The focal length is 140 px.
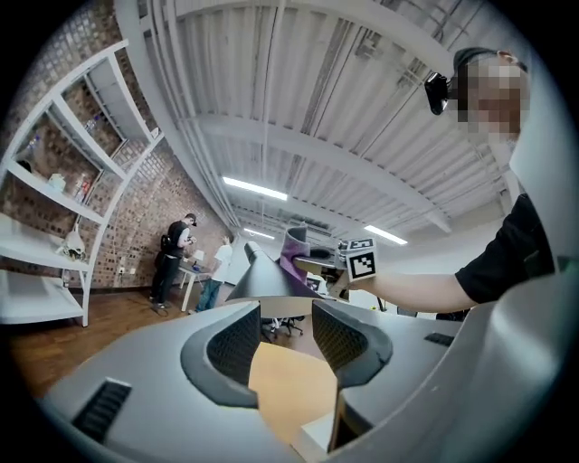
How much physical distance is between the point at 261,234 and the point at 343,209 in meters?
3.105

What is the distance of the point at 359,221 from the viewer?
3.430 meters

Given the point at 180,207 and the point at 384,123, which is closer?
the point at 384,123

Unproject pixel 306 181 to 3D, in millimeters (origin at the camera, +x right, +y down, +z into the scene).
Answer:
(325, -938, 2613)

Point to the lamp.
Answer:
(255, 277)

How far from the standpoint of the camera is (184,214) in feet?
8.084

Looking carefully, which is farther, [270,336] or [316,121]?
[270,336]

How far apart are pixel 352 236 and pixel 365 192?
7.651 ft

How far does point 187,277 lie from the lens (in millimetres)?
3115

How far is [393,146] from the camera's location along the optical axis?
140.0cm

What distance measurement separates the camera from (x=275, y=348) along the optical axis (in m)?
0.590

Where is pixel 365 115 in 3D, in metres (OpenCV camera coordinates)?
(0.882, -1.316, 1.186)

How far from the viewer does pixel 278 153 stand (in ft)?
6.982

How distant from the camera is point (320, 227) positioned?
4240mm

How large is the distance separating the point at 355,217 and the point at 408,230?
1590 millimetres

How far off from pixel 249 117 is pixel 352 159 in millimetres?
1596

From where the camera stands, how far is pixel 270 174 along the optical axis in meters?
2.701

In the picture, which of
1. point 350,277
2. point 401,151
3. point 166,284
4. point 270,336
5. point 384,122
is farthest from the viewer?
point 270,336
